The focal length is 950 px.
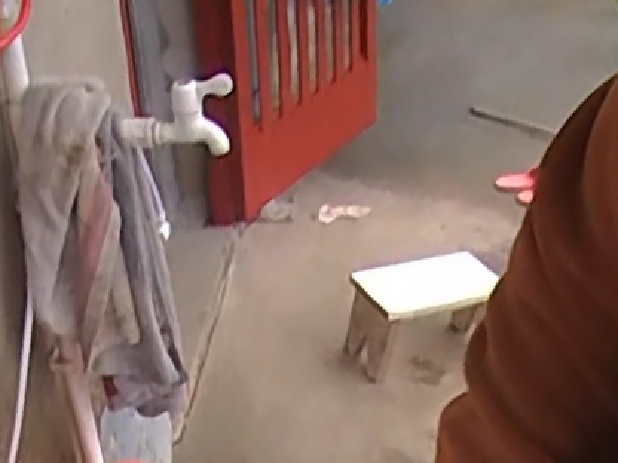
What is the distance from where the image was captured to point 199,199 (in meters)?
2.717

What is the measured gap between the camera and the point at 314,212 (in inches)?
117.78

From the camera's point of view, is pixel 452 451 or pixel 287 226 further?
pixel 287 226

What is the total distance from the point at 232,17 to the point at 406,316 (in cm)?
90.4

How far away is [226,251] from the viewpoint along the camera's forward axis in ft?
8.645

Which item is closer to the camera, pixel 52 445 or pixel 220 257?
pixel 52 445

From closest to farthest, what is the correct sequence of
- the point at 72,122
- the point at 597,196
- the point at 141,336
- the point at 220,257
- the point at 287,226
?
the point at 597,196 < the point at 72,122 < the point at 141,336 < the point at 220,257 < the point at 287,226

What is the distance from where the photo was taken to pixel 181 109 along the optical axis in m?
0.964

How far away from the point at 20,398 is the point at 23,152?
26.4cm

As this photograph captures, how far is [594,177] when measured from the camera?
1.171 ft

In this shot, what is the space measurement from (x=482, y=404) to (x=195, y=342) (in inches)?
72.87

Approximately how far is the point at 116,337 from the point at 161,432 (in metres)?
0.728

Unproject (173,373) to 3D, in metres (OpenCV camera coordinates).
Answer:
(-0.160, 0.168, 1.106)

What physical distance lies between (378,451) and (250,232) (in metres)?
1.095

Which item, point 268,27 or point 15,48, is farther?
point 268,27

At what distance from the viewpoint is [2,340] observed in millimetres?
953

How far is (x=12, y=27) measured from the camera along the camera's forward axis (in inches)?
37.20

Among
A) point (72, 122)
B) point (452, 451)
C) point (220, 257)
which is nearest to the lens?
point (452, 451)

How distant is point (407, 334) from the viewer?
2.169 metres

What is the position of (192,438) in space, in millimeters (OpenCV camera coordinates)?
(-230, 411, 1853)

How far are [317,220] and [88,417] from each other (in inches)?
69.98

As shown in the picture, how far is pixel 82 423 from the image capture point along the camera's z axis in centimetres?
121.0

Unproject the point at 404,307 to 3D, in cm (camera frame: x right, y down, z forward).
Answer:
(21.3, 17.3, 215.9)
